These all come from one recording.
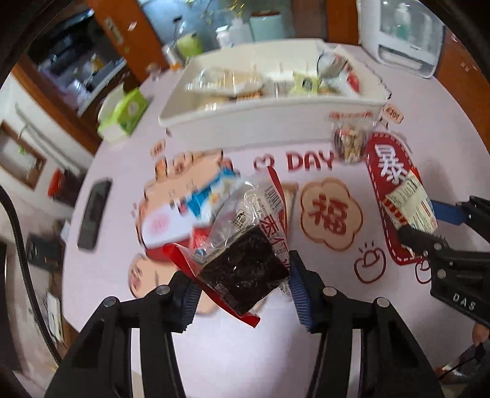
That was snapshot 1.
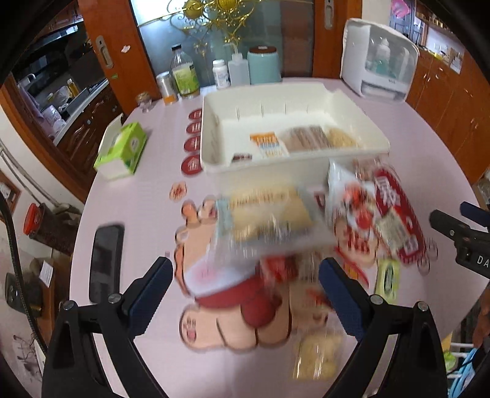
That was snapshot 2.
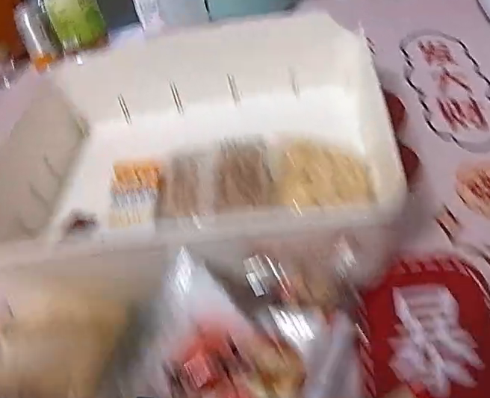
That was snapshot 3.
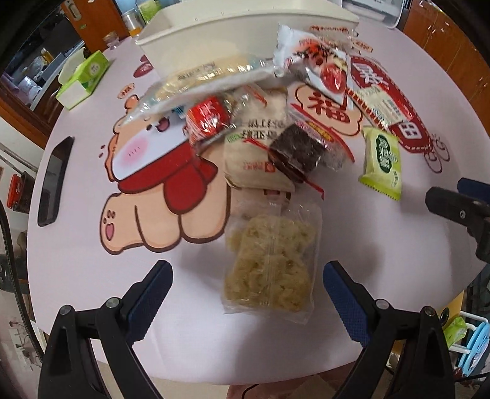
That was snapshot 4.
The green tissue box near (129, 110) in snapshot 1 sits 35.9 centimeters from the camera.
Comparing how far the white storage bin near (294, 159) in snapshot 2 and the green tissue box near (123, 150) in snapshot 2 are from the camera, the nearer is the white storage bin.
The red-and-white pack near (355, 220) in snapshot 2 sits 24.2 centimeters from the camera.
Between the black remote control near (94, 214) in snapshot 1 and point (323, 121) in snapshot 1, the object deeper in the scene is the black remote control near (94, 214) in snapshot 1.
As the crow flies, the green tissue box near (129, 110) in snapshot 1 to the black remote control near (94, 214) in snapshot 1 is 26.4 centimeters.
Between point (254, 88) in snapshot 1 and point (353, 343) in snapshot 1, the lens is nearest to point (353, 343) in snapshot 1.
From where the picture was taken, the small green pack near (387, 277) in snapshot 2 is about 19.8 centimeters away.
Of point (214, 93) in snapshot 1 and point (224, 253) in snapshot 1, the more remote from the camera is point (214, 93) in snapshot 1.
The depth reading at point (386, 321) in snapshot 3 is 26.4 centimeters.
